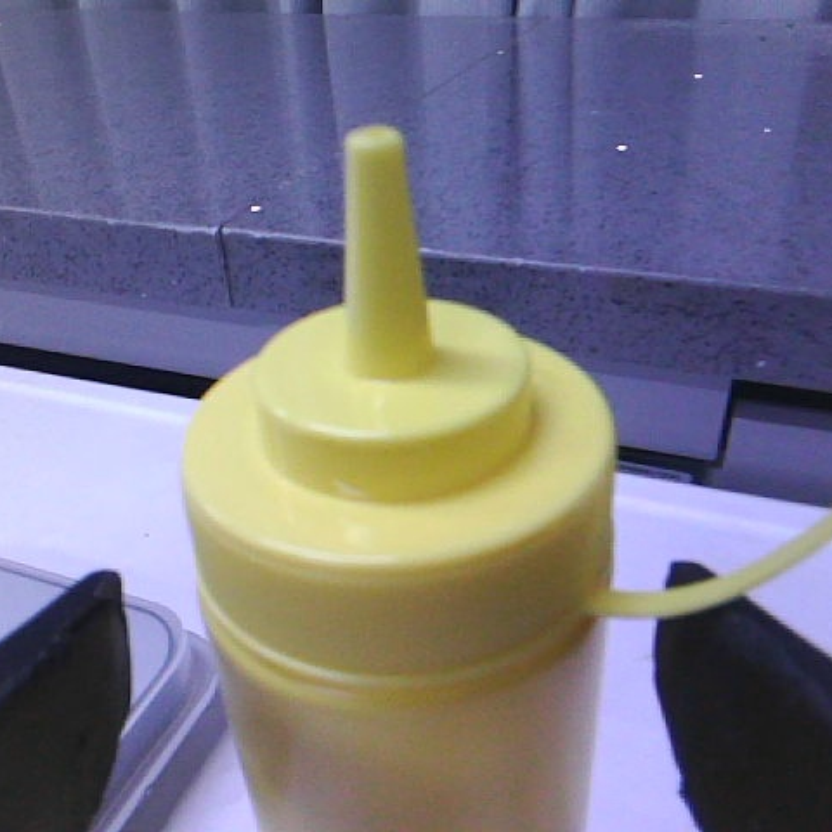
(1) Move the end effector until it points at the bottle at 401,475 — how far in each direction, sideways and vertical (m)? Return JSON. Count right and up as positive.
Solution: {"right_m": -0.002, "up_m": 0.025}
